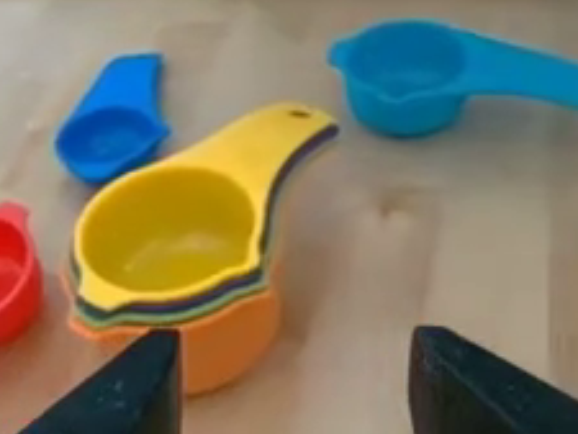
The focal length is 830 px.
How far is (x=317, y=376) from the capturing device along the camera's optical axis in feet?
1.111

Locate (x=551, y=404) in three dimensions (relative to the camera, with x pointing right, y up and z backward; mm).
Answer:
(25, -18, -84)

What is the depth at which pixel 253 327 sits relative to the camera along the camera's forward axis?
0.326 metres

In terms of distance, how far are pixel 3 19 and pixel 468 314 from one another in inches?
15.39

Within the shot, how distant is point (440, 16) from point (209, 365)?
292 millimetres

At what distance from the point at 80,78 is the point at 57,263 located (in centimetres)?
15.6

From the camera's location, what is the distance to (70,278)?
313mm

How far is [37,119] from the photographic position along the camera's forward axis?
0.480 m

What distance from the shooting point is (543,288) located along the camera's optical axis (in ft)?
1.186

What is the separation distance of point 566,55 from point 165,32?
0.242 metres

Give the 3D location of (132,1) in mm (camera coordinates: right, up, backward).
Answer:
(-109, 148, -566)

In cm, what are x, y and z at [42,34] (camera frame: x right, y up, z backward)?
(-16.6, 12.2, -54.7)

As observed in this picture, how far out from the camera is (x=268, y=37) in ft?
1.704

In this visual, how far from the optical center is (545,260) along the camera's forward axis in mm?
373

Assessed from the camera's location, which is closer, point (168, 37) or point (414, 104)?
point (414, 104)

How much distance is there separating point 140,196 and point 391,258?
0.387 feet

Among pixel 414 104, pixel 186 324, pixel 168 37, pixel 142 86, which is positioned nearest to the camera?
pixel 186 324

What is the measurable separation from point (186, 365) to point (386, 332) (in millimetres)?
88

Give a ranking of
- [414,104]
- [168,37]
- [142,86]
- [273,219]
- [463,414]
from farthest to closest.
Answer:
[168,37] > [142,86] > [414,104] > [273,219] > [463,414]

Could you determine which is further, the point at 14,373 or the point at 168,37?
the point at 168,37

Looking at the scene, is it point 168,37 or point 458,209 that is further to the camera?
point 168,37

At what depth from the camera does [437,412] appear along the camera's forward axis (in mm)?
96

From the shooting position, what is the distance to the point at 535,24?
1.657 feet
